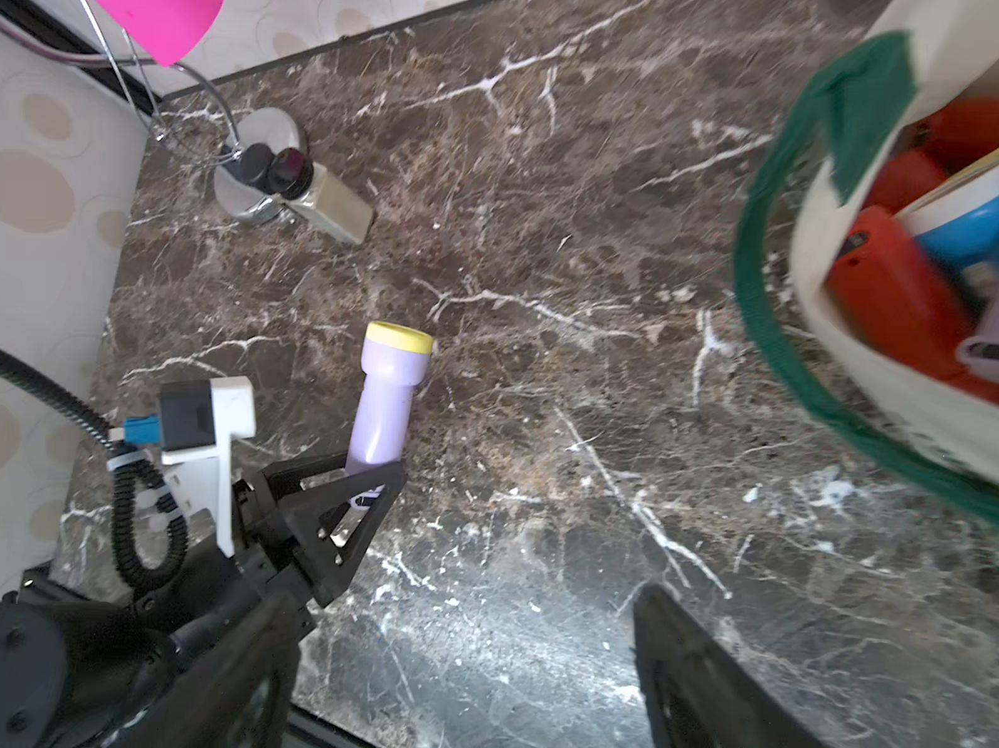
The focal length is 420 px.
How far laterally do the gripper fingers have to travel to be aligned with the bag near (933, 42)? right: 15.9 cm
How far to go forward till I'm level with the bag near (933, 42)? 11.5 cm
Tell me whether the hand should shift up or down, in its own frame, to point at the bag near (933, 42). up
